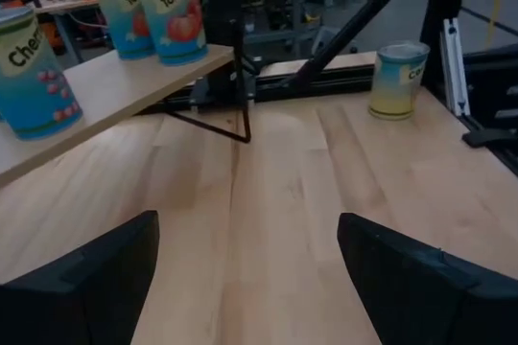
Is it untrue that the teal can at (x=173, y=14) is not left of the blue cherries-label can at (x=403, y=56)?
yes

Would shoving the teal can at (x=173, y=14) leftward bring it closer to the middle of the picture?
no

